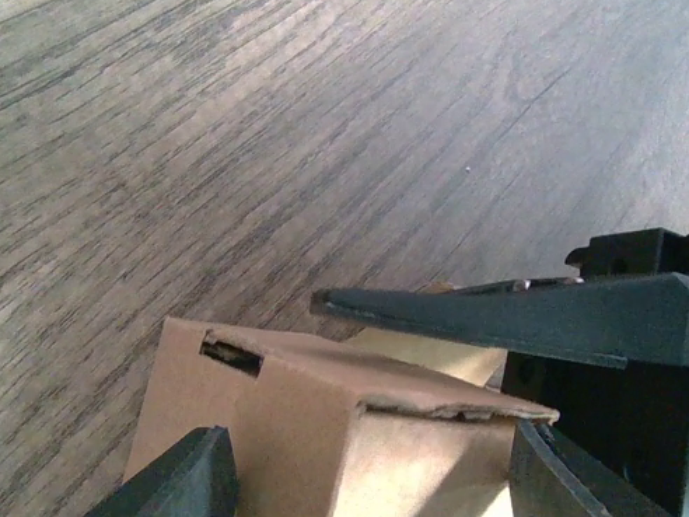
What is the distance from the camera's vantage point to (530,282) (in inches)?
5.21

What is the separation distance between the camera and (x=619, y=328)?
0.361ft

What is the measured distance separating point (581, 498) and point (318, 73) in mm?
150

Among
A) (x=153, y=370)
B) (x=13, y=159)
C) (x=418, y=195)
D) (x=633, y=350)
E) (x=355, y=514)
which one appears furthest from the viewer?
(x=418, y=195)

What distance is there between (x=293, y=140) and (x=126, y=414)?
9.3cm

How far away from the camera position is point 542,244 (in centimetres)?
25.9

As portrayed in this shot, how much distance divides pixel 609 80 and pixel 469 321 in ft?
0.79

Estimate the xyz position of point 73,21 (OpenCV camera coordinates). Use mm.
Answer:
(-67, -58, 137)

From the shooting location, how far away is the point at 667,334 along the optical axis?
110mm

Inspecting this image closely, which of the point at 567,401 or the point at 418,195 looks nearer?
the point at 567,401

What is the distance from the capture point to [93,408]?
0.14m

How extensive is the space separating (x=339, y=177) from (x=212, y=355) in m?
0.08

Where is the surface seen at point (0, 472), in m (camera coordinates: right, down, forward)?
(-0.081, 0.051, 0.132)

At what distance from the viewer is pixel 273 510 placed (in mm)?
90

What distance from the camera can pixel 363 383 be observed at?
9.2cm

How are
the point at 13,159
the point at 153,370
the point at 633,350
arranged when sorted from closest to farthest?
the point at 633,350, the point at 13,159, the point at 153,370

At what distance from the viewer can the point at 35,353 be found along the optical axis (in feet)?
0.44

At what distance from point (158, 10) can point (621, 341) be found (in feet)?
0.46

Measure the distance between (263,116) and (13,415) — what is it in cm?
10.3

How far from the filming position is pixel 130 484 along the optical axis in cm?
7.2

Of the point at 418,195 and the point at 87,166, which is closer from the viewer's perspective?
the point at 87,166

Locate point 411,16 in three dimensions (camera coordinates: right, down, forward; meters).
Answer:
(0.025, -0.090, 0.203)
